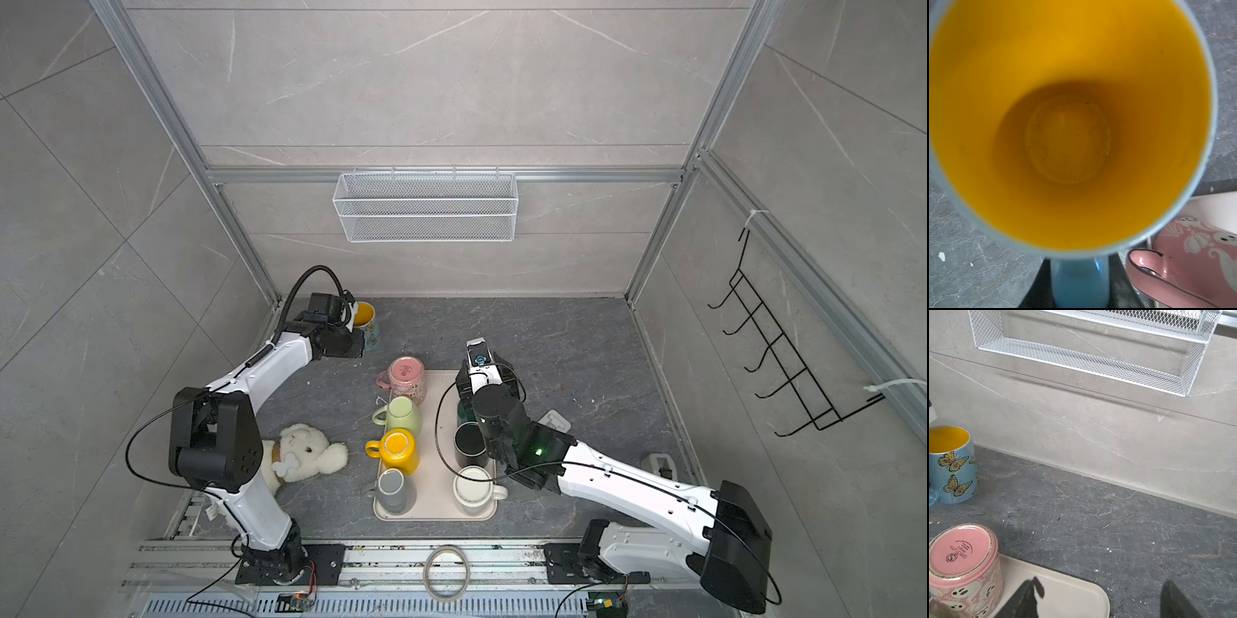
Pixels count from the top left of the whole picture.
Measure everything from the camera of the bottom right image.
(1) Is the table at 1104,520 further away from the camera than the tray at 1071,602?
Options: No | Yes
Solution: Yes
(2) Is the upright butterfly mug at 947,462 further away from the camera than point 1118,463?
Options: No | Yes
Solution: No
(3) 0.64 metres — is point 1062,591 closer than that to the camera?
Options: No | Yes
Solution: Yes
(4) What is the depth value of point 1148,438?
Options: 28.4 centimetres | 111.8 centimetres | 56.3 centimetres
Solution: 56.3 centimetres
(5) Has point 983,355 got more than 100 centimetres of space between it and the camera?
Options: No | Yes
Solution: No
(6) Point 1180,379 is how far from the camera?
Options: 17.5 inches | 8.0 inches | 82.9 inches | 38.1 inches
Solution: 17.5 inches
